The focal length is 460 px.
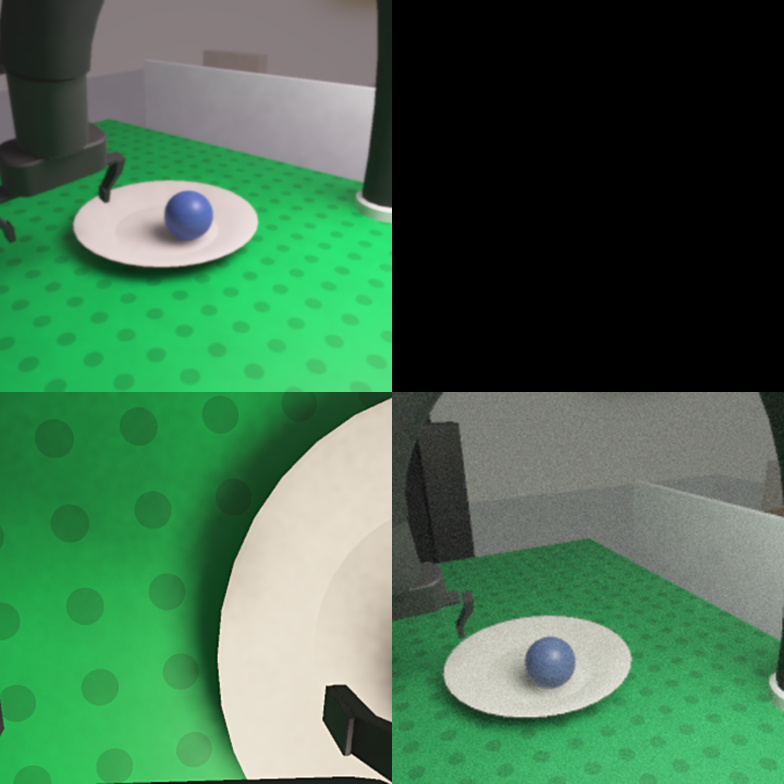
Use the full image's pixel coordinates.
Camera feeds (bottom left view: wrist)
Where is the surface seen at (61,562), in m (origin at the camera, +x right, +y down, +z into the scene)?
(-0.065, -0.012, 0.221)

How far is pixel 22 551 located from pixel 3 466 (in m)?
0.041

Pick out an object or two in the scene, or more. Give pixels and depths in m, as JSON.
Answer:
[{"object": "plate", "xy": [374, 577], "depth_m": 0.242}]

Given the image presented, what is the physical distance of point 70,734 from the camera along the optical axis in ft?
0.741

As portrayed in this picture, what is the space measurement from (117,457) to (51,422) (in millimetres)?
35

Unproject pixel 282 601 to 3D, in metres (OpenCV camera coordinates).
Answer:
(0.042, 0.007, 0.227)

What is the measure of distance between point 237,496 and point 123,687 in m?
0.111

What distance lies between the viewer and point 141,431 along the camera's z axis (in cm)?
22.4

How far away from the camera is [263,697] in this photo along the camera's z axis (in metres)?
0.224

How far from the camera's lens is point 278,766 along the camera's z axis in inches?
8.81

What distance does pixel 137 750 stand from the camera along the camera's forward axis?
0.760ft

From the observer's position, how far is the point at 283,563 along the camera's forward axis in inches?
8.77

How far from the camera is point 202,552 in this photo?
0.232 meters

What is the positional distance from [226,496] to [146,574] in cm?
5.5

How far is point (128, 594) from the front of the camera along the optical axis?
227 millimetres
